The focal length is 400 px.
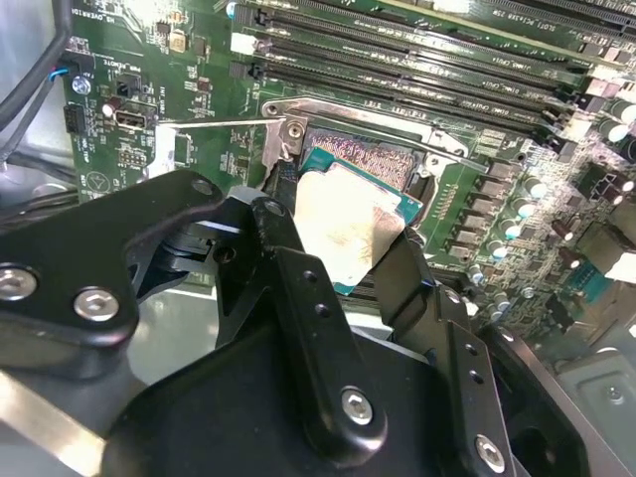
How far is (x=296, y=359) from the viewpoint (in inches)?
2.67

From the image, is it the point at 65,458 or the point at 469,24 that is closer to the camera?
the point at 65,458

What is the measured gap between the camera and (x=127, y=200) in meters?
0.084

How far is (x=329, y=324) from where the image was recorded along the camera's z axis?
0.075m

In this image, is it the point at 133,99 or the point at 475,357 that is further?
the point at 133,99

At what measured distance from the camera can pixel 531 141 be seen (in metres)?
0.192

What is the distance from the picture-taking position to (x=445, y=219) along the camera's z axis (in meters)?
0.218

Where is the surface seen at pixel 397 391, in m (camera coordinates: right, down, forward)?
(0.016, 0.031, 0.078)

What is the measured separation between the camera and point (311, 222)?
141 mm

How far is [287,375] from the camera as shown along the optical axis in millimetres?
69

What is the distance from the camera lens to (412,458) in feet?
0.217

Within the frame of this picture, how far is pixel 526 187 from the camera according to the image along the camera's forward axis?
0.202m

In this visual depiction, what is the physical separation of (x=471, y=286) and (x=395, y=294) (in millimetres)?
117

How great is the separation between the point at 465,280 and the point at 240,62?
17.2 centimetres

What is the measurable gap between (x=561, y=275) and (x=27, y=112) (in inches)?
11.24

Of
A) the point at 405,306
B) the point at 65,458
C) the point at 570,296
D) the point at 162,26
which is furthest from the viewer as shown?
the point at 570,296

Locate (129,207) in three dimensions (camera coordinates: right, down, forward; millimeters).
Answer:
(-39, -6, 83)

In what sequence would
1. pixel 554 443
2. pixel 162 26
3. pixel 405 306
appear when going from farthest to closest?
pixel 162 26 → pixel 405 306 → pixel 554 443

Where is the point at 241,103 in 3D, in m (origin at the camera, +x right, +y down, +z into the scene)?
(-0.035, -0.062, 0.184)

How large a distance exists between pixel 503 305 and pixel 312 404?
0.715ft

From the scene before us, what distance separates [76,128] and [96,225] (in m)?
0.144

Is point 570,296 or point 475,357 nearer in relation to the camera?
point 475,357

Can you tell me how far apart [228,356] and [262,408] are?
0.036 ft
